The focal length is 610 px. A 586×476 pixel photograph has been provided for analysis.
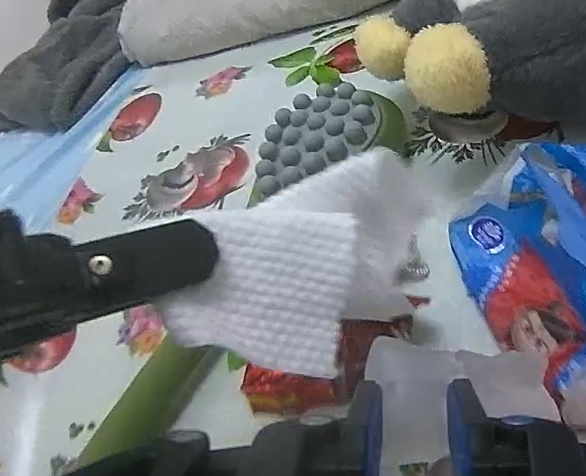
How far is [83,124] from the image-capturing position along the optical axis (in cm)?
68.9

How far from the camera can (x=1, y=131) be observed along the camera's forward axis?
0.853m

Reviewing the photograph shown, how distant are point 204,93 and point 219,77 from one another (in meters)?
0.023

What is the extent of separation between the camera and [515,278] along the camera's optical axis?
291 millimetres

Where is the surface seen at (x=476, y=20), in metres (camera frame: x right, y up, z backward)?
(0.093, 0.116, -0.292)

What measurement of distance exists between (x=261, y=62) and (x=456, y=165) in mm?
266

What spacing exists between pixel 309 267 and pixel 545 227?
0.474 feet

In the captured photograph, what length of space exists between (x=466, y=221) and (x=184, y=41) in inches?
17.57

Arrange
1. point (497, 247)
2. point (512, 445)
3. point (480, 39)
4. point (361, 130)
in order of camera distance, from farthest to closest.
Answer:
point (361, 130) → point (497, 247) → point (480, 39) → point (512, 445)

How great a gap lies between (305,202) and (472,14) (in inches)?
6.83

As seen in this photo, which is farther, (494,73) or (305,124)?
(305,124)

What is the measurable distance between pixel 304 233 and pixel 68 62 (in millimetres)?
743

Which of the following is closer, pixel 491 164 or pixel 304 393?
pixel 304 393

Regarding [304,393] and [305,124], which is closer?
[304,393]

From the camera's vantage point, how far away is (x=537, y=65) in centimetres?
27.4

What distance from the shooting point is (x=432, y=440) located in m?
0.170

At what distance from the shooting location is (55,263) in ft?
0.397

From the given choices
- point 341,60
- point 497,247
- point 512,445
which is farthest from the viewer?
point 341,60

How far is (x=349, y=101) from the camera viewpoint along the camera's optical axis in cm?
39.5

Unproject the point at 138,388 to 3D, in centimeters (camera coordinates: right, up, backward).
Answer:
(-9.7, -9.0, -35.2)

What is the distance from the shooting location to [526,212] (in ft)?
0.947

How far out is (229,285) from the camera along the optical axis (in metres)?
0.188

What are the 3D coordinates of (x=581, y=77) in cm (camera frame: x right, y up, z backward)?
(14.6, 8.5, -27.7)
